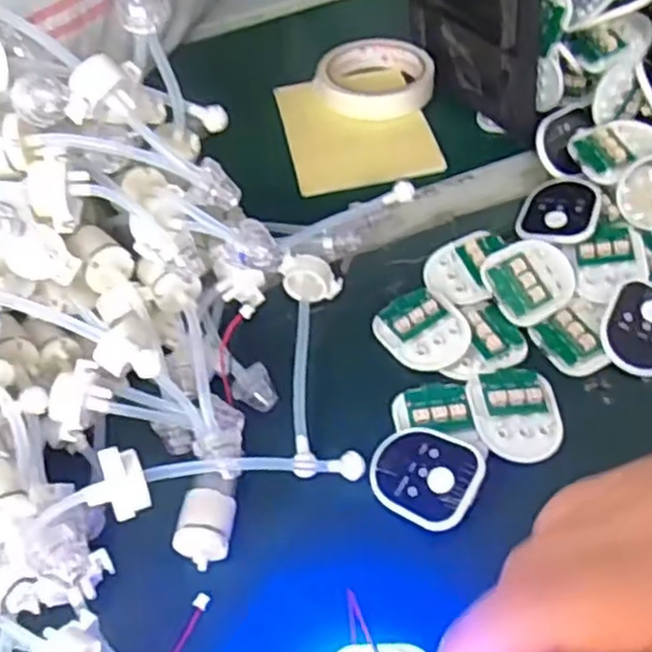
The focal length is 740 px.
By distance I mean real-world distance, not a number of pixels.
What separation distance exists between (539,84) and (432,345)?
0.222 m

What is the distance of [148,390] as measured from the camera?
1.296 ft

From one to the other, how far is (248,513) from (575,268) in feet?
0.844

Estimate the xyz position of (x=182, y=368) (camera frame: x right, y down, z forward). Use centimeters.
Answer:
(-7.8, 2.3, 40.2)

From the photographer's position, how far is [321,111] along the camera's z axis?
603 mm

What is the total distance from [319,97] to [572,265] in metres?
0.260

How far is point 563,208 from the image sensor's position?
0.492 m

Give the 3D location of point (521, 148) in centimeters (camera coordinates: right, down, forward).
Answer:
(14.1, -12.8, 53.6)

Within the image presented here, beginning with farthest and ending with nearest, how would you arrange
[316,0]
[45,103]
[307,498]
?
[316,0]
[307,498]
[45,103]

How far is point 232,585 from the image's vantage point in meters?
0.374

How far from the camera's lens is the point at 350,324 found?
0.467 meters

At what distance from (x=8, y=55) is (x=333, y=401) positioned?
9.89 inches

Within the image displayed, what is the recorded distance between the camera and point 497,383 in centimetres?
42.7

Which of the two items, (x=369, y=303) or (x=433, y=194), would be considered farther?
(x=433, y=194)

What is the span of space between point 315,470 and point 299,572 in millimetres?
53

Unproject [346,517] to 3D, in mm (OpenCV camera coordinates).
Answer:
(11, 102, 395)

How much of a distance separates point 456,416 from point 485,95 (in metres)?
0.282

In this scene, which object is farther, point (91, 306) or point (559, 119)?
point (559, 119)

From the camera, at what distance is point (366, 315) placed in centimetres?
46.9

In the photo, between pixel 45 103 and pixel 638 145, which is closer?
pixel 45 103

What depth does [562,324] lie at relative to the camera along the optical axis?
1.482ft

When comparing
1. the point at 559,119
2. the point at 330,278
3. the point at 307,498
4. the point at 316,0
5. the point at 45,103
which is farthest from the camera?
the point at 316,0

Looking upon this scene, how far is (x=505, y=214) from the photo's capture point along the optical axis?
512 millimetres
